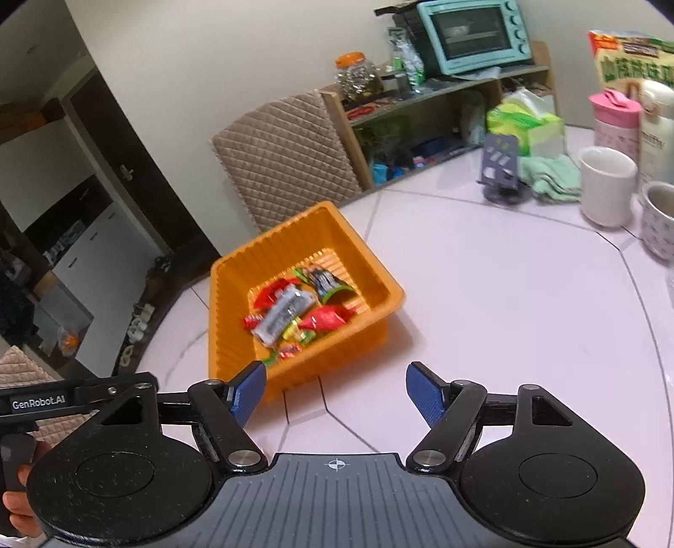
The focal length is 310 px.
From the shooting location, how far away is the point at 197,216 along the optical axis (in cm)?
136.4

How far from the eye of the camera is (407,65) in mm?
969

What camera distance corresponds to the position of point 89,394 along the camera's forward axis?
0.138m

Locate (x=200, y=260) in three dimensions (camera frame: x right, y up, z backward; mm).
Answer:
(-1231, 283, -2654)

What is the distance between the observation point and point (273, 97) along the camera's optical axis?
1099 millimetres

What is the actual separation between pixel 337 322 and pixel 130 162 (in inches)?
123.65

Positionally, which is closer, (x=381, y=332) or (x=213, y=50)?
(x=381, y=332)

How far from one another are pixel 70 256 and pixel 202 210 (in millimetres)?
1408

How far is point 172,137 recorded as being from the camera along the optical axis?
1102 mm

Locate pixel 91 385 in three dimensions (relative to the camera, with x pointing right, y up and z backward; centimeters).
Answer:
(-15.3, -5.8, -14.6)

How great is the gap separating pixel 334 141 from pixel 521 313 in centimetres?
95.8

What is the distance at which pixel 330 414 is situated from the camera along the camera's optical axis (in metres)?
0.300

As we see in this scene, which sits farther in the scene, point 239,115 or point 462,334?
point 239,115

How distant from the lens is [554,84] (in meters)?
0.831

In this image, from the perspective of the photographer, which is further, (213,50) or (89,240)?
(89,240)

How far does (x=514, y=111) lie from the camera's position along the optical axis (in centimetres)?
43.4

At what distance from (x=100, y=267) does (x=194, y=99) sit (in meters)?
1.752
